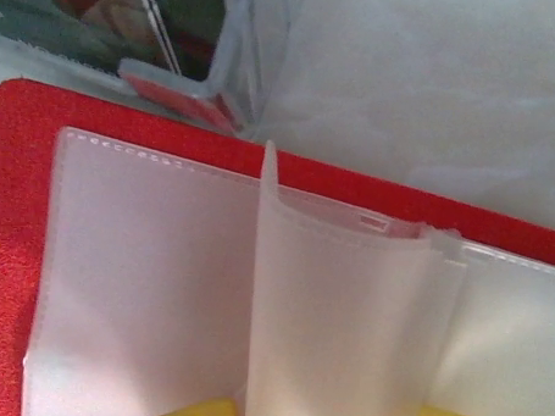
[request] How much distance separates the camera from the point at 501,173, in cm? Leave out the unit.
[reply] 8
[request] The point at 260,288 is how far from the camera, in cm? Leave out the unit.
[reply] 8
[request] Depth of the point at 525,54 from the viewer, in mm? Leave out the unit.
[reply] 82
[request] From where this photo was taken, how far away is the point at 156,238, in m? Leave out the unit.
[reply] 0.09
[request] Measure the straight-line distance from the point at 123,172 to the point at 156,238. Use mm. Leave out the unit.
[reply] 13
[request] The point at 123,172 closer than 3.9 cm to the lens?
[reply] no
